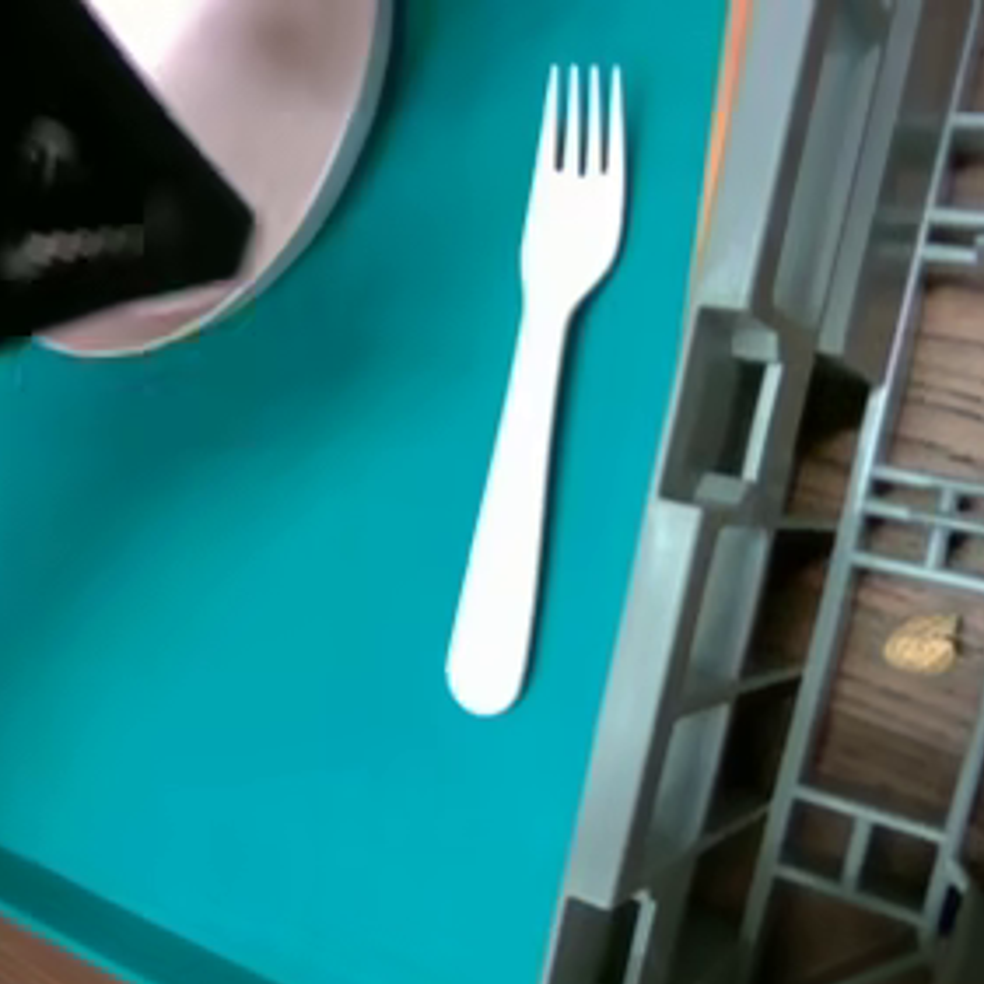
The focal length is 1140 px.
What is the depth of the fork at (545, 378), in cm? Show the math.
Physical size ~ 16.2 cm
Edges: (487, 717), (599, 72)
Apparent size = sqrt((599 - 487)**2 + (717 - 72)**2) = 655 px
Depth = focal length * physical size / apparent size = 1140 * 16.2 / 655 = 28.2 cm
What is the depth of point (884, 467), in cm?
23.7
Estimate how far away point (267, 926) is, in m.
0.35
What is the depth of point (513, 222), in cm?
29.1
